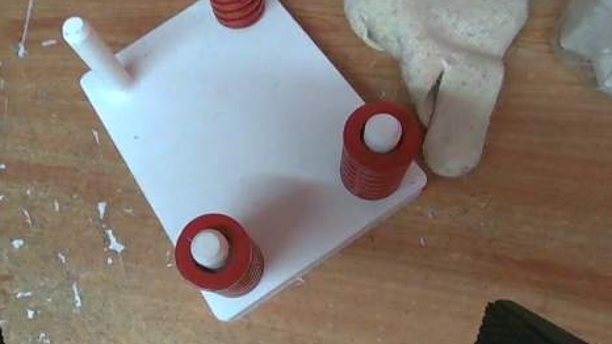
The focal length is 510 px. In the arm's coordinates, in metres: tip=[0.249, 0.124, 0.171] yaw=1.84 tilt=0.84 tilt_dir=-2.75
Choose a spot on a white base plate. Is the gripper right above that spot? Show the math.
White base plate: at (229, 124)
Spot straight below the gripper: (291, 338)
Offset right in the image ~ -0.028 m
Offset up in the image ~ 0.105 m
Image right, in the arm's axes = (cos(yaw), sin(yaw)) = (cos(1.84), sin(1.84)) = (-0.266, 0.964)
Image up, in the arm's axes = (-sin(yaw), cos(yaw)) = (-0.964, -0.266)
Move = offset right * image right + offset up * image up = -0.028 * (-0.266, 0.964) + 0.105 * (-0.964, -0.266) = (-0.094, -0.055) m
Target = tip + move = (0.249, 0.124) + (-0.094, -0.055) = (0.155, 0.069) m
Length of the move = sqrt((-0.094)**2 + (-0.055)**2) = 0.109 m
Lined up (within 0.02 m)? 0.109 >= 0.02, so no
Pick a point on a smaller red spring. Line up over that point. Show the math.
Smaller red spring: at (240, 275)
Spot straight below the gripper: (291, 338)
Offset right in the image ~ -0.015 m
Offset up in the image ~ 0.022 m
Image right, in the arm's axes = (cos(yaw), sin(yaw)) = (cos(1.84), sin(1.84)) = (-0.266, 0.964)
Image up, in the arm's axes = (-sin(yaw), cos(yaw)) = (-0.964, -0.266)
Move = offset right * image right + offset up * image up = -0.015 * (-0.266, 0.964) + 0.022 * (-0.964, -0.266) = (-0.017, -0.020) m
Target = tip + move = (0.249, 0.124) + (-0.017, -0.020) = (0.232, 0.104) m
Length of the move = sqrt((-0.017)**2 + (-0.020)**2) = 0.026 m
Already lined up (within 0.02 m)? 0.026 >= 0.02, so no
